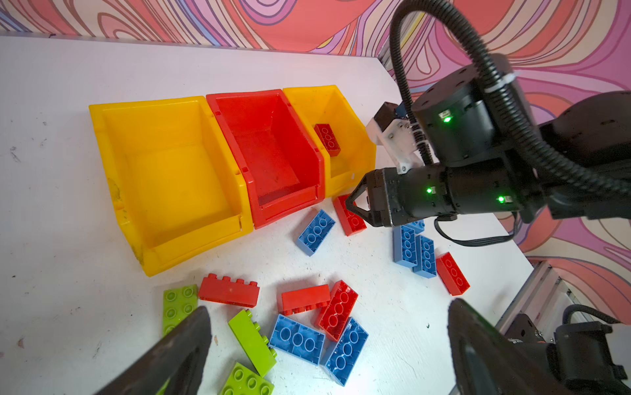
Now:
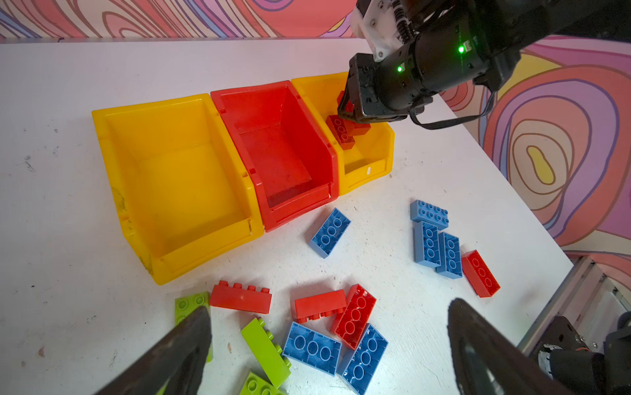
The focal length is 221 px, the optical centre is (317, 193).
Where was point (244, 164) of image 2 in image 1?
[237, 163]
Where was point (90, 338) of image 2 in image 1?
[73, 329]
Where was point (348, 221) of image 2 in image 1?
[333, 222]
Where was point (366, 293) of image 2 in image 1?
[348, 289]
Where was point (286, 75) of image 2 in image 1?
[276, 85]
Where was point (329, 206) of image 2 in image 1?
[315, 208]
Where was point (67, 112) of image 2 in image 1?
[57, 106]
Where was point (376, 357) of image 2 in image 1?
[357, 349]
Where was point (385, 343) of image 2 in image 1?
[366, 335]
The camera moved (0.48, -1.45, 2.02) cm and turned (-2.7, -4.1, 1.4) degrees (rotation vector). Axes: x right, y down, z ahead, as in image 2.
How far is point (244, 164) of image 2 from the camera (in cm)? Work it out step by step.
In image 1: (237, 163)
Lens distortion: small
With the camera's turn undone = (237, 163) rotated by (2.7, 4.1, -1.4) degrees = (253, 155)
Parallax in x = 253 - 244 = 9 px, too small to triangulate
Depth by eye ≈ 25.9 cm
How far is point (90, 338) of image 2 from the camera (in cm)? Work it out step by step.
In image 1: (73, 329)
Lens distortion: small, but non-square pixels can throw off triangulation
Depth by eye ≈ 21.8 cm
